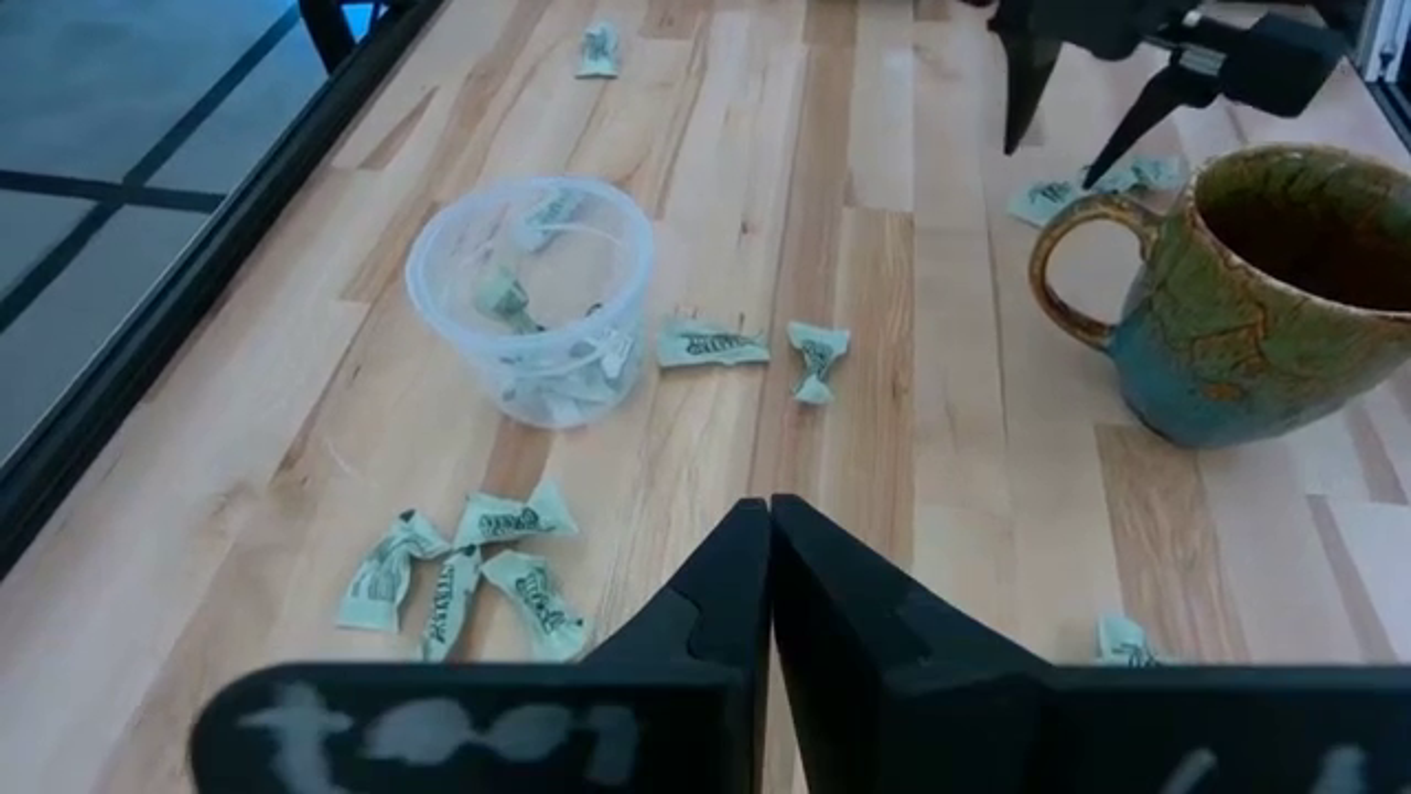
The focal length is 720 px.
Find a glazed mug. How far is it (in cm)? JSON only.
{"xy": [1262, 331], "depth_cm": 26.1}
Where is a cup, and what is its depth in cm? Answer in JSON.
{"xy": [532, 256], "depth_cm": 36.2}
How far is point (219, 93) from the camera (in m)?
2.069
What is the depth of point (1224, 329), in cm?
27.2
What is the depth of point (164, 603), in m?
0.306
